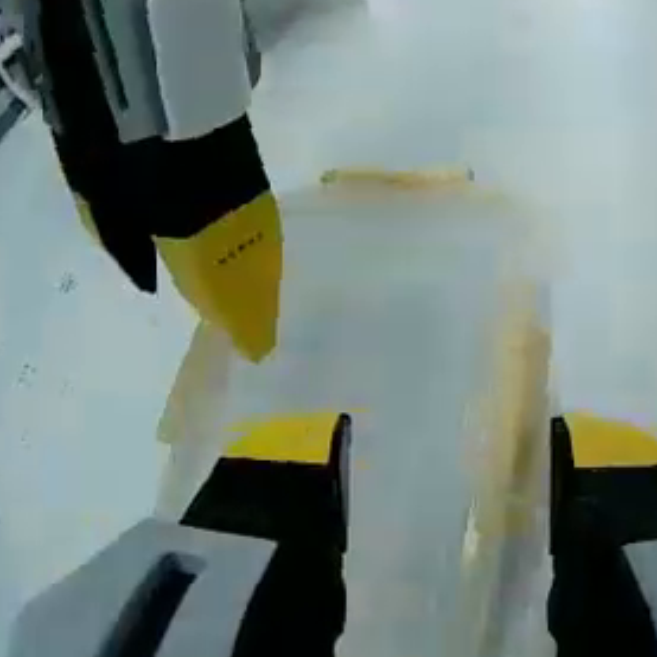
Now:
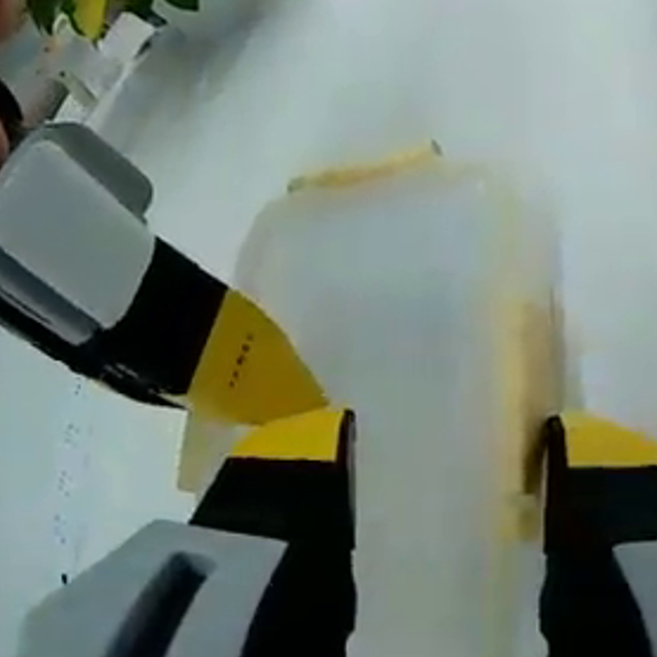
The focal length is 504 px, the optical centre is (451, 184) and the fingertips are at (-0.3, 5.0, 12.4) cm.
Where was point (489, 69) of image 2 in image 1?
[516, 121]
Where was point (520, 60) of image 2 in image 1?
[546, 118]
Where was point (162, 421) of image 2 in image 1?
[146, 367]
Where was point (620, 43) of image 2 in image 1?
[640, 122]
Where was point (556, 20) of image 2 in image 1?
[586, 89]
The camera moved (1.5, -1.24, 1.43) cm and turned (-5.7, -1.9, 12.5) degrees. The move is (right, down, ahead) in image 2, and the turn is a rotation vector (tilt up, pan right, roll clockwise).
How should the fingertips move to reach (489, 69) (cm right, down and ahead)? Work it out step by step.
Same point in image 1: (516, 121)
Lens distortion: small
Corrected for the turn = (516, 121) rotated by (5.7, 1.9, -12.5) degrees = (513, 54)
Disparity in x = 513 - 489 = 24 px
Pixels from centre = 513 - 451 = 62 px
Depth = (focal length * move right - pixels from centre * move ahead) / disparity = (504 * 1.5 - 62 * 1.43) / 24 = (756 - 88.66) / 24 = 667.34 / 24 = 27.8 cm
Right of the camera = (x - centre x) * depth / focal length = (489 - 451) * 27.8 / 504 = 2.1 cm
Down from the camera = (y - centre y) * depth / focal length = (69 - 184) * 27.8 / 504 = -6.3 cm
Offset = (right, down, depth) - fingertips = (2.1, -6.3, 27.8) - (-0.3, 5.0, 12.4) = (2.4, -11.3, 15.4) cm
Between the fingers? no
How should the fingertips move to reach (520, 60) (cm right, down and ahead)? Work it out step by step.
Same point in image 1: (546, 118)
Lens distortion: small
Corrected for the turn = (546, 118) rotated by (5.7, 1.9, -12.5) degrees = (543, 44)
Disparity in x = 543 - 520 = 23 px
Pixels from centre = 543 - 451 = 92 px
Depth = (focal length * move right - pixels from centre * move ahead) / disparity = (504 * 1.5 - 92 * 1.43) / 23 = (756 - 131.56) / 23 = 624.44 / 23 = 27.1 cm
Right of the camera ~ 3.8 cm
Down from the camera ~ -6.9 cm
Offset = (right, down, depth) - fingertips = (3.8, -6.9, 27.1) - (-0.3, 5.0, 12.4) = (4.1, -11.9, 14.7) cm
Between the fingers? no
